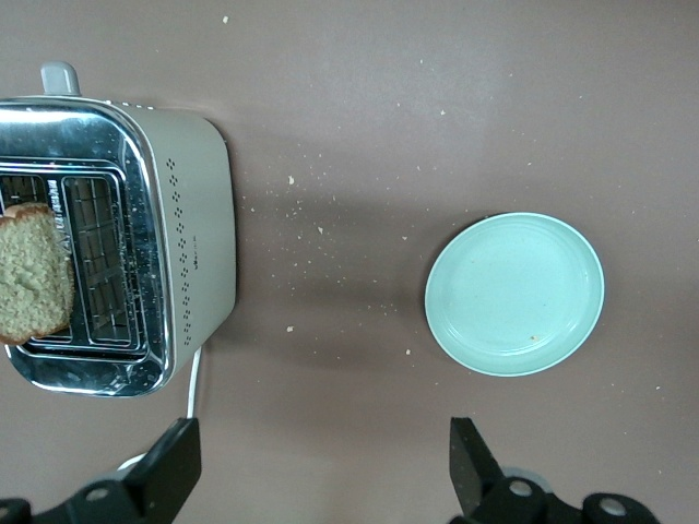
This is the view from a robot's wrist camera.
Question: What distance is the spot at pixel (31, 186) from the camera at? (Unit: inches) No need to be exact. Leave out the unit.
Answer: 13

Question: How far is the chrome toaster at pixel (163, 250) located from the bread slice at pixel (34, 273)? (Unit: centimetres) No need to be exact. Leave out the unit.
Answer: 11

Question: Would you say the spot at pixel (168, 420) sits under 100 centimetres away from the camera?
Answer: yes

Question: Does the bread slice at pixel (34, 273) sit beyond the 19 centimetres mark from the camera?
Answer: yes

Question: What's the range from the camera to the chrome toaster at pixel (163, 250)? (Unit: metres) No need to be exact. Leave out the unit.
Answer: 0.33

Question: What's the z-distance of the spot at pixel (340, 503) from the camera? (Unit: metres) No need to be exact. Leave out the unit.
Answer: 0.61

